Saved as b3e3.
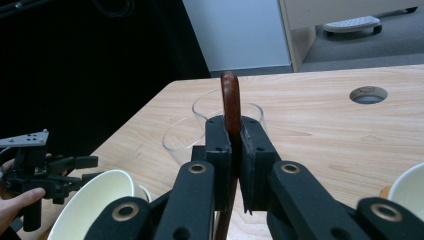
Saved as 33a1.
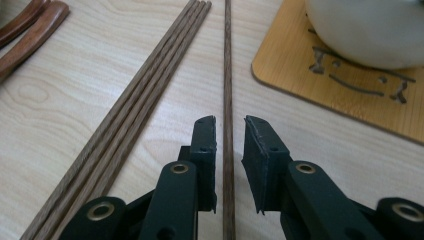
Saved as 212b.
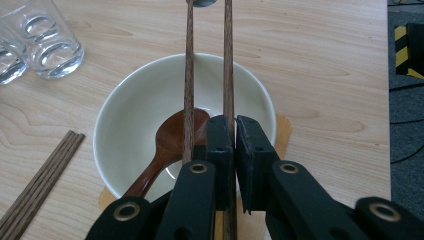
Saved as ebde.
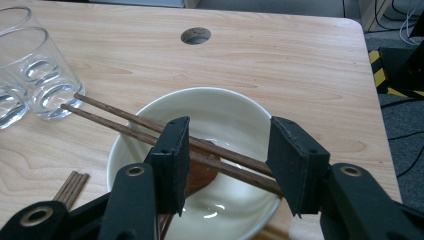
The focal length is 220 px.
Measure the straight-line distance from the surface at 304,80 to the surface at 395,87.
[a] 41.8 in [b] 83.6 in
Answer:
a
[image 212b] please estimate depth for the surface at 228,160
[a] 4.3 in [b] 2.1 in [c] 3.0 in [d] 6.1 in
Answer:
c
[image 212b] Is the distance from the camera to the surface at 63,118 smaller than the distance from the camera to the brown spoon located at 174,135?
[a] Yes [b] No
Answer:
b
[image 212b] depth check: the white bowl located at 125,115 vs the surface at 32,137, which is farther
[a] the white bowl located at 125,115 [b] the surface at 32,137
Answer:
b
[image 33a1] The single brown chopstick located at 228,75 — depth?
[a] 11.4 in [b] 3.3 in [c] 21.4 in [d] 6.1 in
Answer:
d
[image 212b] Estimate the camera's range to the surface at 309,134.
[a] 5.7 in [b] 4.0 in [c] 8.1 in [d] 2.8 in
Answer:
c
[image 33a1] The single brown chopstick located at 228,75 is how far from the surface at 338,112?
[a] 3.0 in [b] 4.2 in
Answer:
a
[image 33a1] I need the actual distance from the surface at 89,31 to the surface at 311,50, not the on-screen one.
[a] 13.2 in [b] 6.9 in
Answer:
b
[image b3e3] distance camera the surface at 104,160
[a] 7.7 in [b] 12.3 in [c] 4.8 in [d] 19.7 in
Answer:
d
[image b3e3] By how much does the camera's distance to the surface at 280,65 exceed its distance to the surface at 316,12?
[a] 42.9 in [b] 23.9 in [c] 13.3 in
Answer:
c
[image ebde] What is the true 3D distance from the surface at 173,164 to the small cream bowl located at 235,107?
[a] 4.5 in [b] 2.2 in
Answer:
a
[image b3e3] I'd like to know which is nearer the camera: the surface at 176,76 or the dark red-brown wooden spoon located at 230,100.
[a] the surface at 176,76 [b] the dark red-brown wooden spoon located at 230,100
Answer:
b
